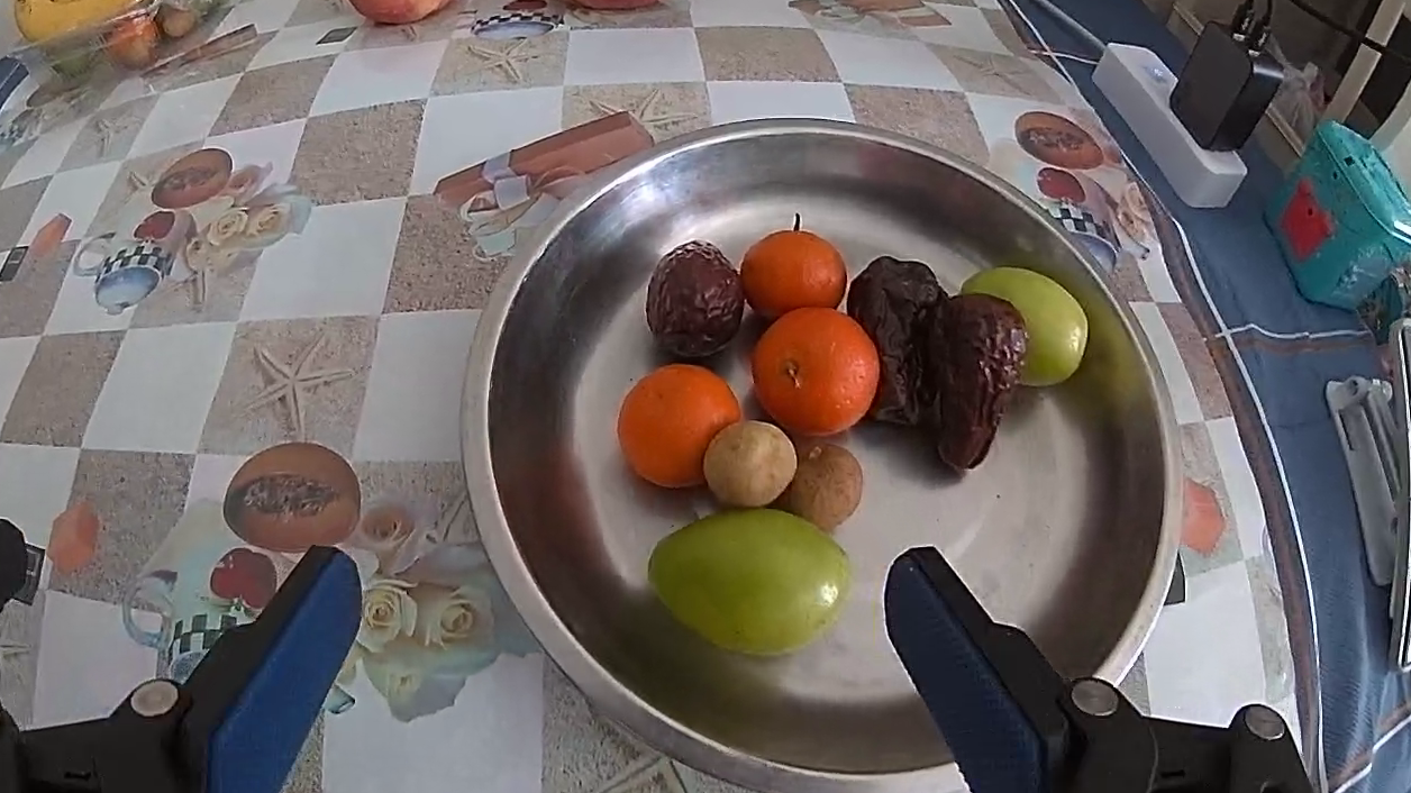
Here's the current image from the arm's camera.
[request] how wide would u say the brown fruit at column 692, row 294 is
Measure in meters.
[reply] 0.032
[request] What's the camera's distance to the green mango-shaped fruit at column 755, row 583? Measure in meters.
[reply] 0.164
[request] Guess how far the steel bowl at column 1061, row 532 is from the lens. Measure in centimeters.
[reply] 19.2
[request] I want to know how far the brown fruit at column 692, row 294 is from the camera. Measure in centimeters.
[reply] 21.2
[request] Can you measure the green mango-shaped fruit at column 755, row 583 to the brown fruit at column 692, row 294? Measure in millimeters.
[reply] 91
